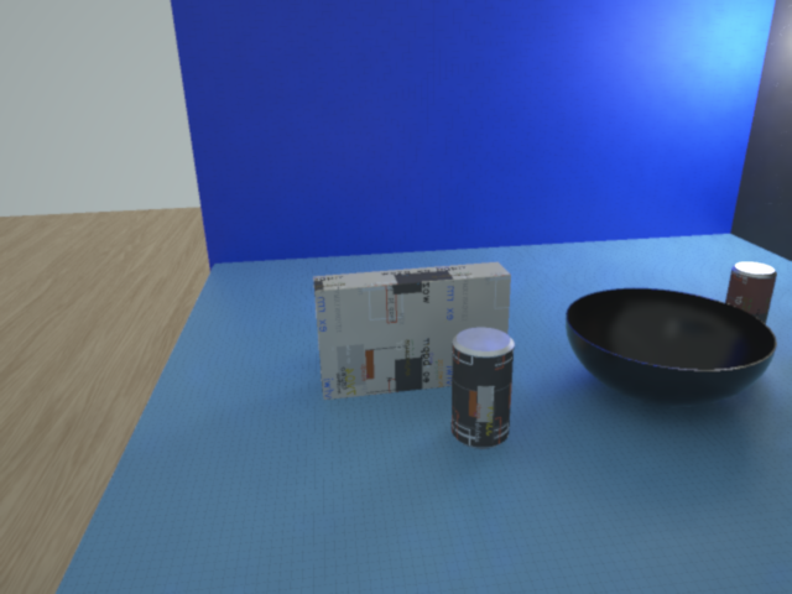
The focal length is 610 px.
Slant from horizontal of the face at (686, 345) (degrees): 41°
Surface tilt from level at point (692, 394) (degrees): 63°
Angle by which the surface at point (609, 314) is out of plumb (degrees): 27°
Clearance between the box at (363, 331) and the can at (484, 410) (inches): 3.0 in
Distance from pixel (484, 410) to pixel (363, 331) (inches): 7.3 in
